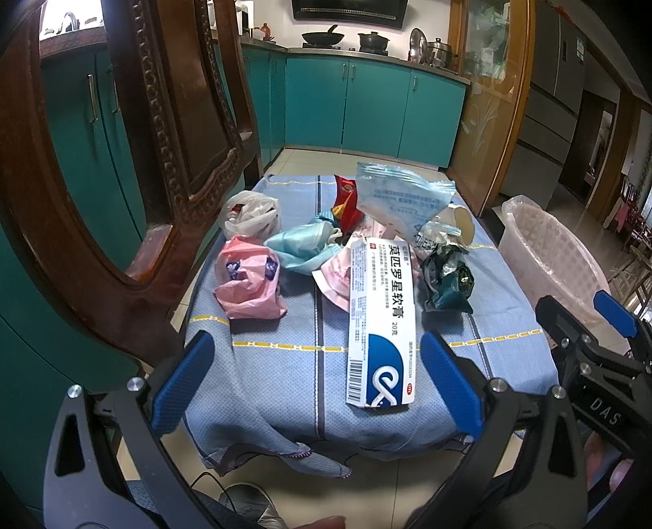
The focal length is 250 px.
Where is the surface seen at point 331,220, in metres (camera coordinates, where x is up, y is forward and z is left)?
(0.057, 0.325, -0.019)

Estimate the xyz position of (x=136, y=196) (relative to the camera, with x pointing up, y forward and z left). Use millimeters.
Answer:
(165, 485, 441)

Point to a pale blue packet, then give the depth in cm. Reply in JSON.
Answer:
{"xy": [401, 200], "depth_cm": 18.8}

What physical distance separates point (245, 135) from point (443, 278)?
14.63 inches

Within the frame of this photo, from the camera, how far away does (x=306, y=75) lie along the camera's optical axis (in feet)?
4.541

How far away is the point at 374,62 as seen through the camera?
4.096ft

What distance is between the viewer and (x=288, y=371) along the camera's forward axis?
8.34 inches

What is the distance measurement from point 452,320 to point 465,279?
0.057 metres

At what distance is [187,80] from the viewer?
18.3cm

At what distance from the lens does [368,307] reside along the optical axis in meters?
0.193

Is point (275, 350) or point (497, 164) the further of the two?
point (497, 164)

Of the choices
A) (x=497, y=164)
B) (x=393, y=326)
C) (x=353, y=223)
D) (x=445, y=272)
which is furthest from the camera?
(x=497, y=164)

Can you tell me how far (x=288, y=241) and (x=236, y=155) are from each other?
0.519ft

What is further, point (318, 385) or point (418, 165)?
point (418, 165)

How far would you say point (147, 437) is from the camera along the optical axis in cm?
4.2

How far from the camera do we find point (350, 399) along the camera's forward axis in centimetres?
18.4

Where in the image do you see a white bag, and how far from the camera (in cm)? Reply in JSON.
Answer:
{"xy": [251, 214], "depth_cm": 28.0}

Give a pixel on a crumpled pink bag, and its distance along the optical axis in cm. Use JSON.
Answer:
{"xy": [249, 285], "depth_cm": 22.0}

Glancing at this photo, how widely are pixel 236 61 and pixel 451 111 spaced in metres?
1.696

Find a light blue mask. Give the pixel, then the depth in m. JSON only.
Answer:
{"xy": [306, 248], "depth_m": 0.258}

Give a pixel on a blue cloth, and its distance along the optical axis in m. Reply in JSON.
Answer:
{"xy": [285, 366], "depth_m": 0.215}

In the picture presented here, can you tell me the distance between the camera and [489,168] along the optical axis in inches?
47.35

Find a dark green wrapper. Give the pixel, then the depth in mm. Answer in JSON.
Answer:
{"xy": [446, 281], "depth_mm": 232}
